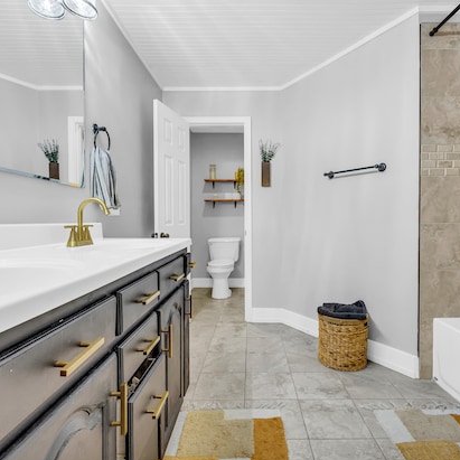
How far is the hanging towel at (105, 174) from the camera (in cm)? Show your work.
Edge pixels: (100, 147), (108, 208)
Real span ≈ 37.1 cm
Apparent span = sqrt((108 - 100)^2 + (208 - 147)^2) = 62 px
Focal length ≈ 310 px
Distance from the camera = focal length * real span / apparent span = 310 * 37.1 / 62 = 185.5 cm
